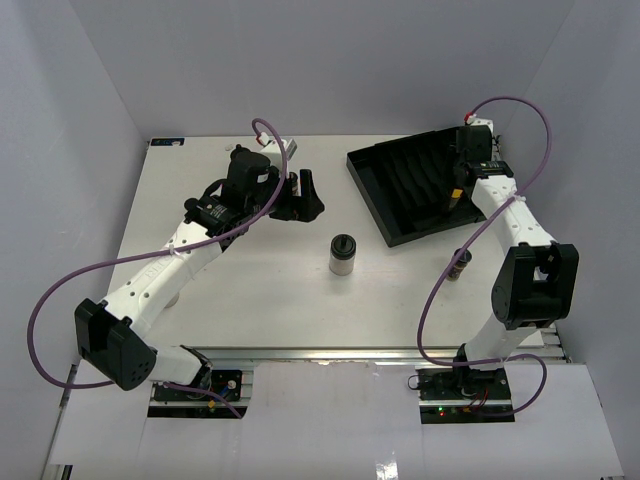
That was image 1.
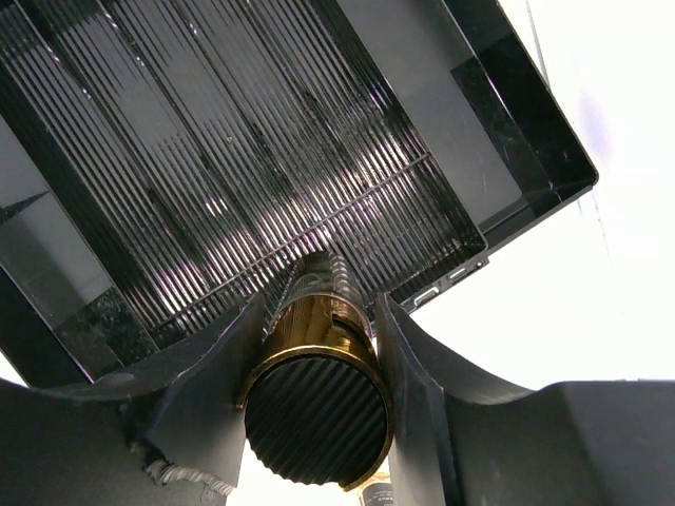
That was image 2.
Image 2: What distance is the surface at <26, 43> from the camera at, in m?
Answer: 0.278 m.
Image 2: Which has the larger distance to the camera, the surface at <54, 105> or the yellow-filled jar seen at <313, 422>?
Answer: The surface at <54, 105> is the more distant one.
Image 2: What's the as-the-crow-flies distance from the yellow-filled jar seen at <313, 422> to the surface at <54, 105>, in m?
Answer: I get 0.303 m.
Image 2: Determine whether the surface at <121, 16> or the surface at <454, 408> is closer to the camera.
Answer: The surface at <454, 408> is closer.
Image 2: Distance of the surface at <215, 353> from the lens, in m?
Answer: Roughly 0.085 m.
